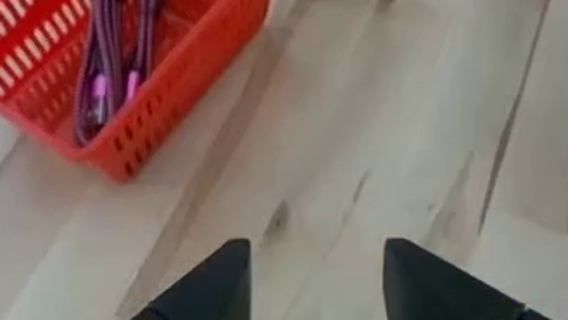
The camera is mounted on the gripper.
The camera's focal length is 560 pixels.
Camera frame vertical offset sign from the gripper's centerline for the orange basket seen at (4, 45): up
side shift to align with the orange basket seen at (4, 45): left 14.4 cm
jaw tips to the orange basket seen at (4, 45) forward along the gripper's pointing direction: 18.8 cm
